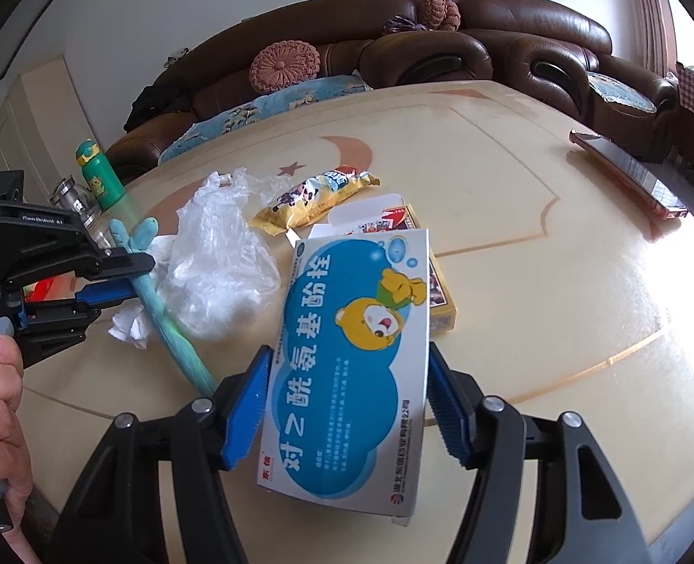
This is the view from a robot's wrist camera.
farther from camera (pixel 504,146 vs the brown sofa at 442,57) = the brown sofa at 442,57
yellow snack wrapper in frame = yes
the bag at 214,268 distance to camera = 16 cm
the white tissue at 126,326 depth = 16 cm
